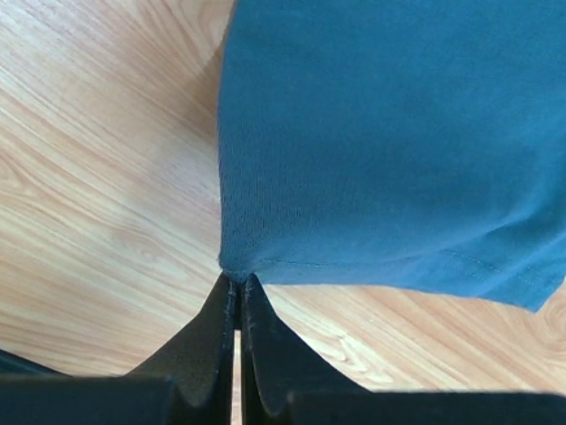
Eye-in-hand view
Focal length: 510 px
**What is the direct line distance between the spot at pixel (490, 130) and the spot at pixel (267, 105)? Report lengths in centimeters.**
Best guess: 8.5 cm.

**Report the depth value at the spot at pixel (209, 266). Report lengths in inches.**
8.4 in, roughly.

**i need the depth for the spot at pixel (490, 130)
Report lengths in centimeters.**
Somewhere near 19.4 cm.

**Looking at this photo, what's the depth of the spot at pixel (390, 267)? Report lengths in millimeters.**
The spot at pixel (390, 267) sits about 224 mm away.

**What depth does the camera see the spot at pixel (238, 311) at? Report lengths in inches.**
4.5 in, roughly.

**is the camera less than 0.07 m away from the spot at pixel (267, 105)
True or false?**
False

